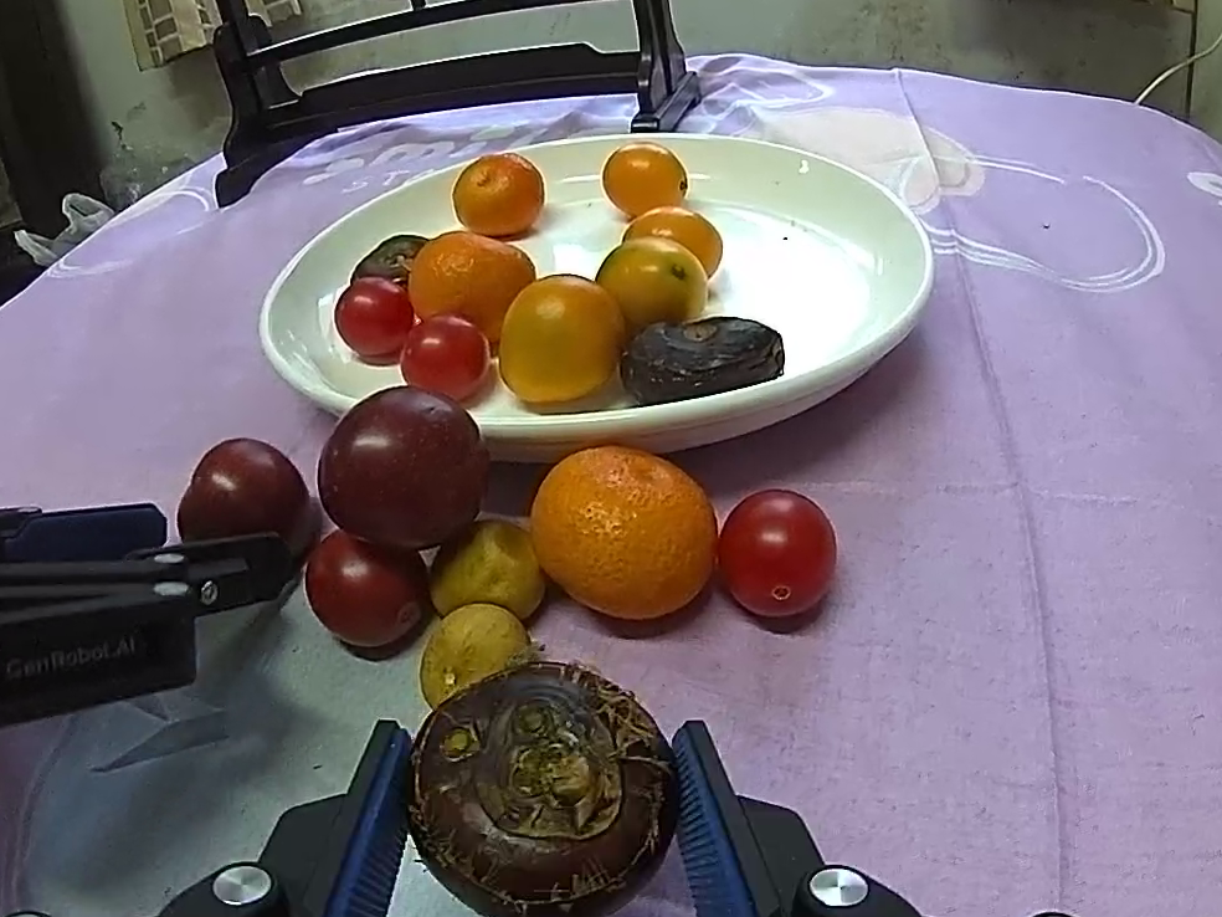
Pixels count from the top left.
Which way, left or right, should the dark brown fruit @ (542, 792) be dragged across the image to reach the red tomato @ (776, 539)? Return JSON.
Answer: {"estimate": "right"}
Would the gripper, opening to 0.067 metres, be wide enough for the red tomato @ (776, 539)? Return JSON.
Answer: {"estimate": true}
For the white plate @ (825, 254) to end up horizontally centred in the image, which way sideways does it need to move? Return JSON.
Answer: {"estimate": "left"}
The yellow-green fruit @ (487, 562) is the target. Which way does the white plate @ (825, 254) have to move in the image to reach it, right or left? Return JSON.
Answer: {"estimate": "left"}
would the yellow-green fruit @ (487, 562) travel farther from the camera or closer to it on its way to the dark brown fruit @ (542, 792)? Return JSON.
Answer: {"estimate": "closer"}
